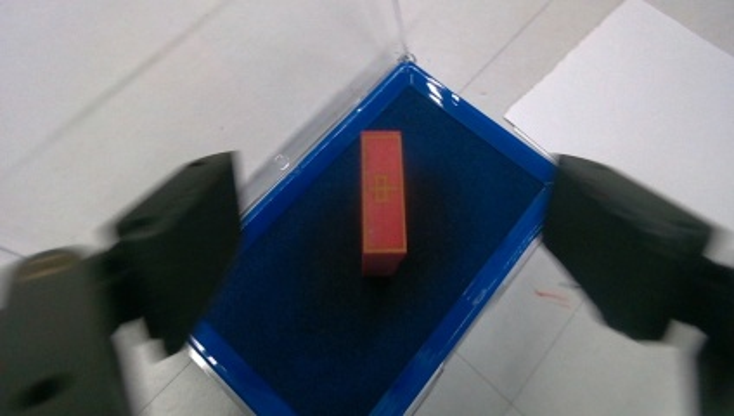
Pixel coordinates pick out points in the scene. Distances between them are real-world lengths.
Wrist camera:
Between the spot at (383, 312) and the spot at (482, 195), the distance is 5.6 cm.
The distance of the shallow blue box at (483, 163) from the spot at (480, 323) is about 5.9 cm.
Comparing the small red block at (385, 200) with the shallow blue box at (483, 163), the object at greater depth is the shallow blue box.
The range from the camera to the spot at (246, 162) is 15.6 cm.
